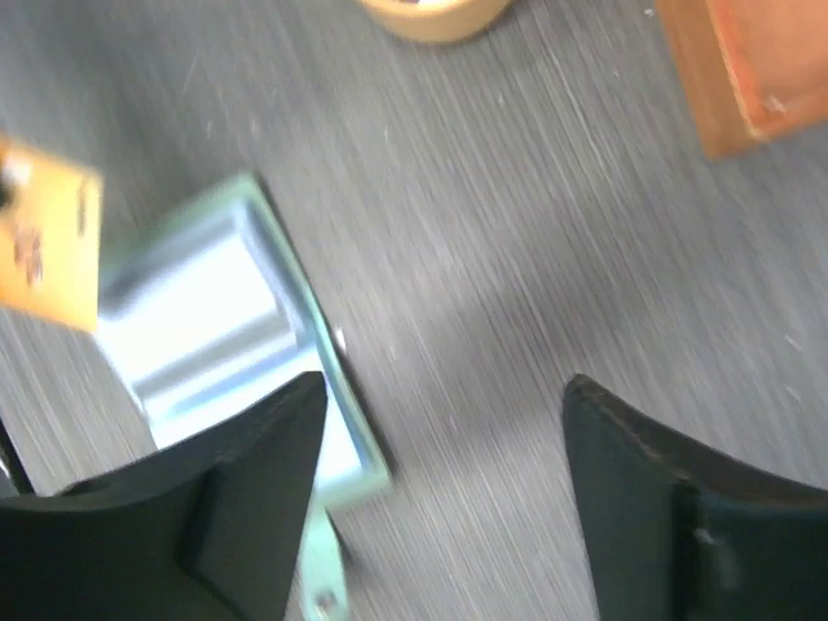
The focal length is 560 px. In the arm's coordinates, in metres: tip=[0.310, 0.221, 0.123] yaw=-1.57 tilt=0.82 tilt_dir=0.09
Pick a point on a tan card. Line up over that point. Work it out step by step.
Tan card: pixel (25, 249)
Spot straight below the gripper: (466, 342)
Offset right in the picture ≈ -0.165 m
Offset up in the picture ≈ 0.041 m
Picture right, in the arm's axes = (cos(yaw), sin(yaw)) = (cos(-1.57), sin(-1.57)) = (0.001, -1.000)
Picture up, in the arm's axes = (-sin(yaw), cos(yaw)) = (1.000, 0.001)
Move = offset right · picture right + offset up · picture up = -0.165 · (0.001, -1.000) + 0.041 · (1.000, 0.001) = (0.041, 0.165) m
Goal = tip + move = (0.310, 0.221) + (0.041, 0.165) = (0.351, 0.386) m
Distance to move = √(0.041² + 0.165²) = 0.170 m
Lined up before moving (within 0.02 m)? 0.170 ≥ 0.02, so no
